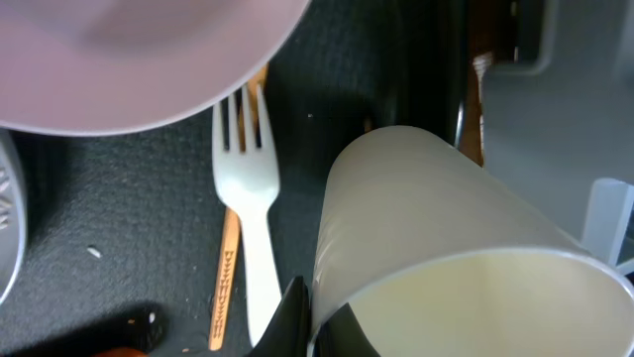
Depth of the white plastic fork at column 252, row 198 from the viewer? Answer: 14.3 centimetres
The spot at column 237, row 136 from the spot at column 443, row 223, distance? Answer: 9.2 centimetres
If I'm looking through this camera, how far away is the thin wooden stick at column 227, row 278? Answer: 17.1 centimetres
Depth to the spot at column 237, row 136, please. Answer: 13.5 centimetres
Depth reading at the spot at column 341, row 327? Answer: 6.4 centimetres
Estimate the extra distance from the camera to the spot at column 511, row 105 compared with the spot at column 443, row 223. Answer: 6.8 centimetres
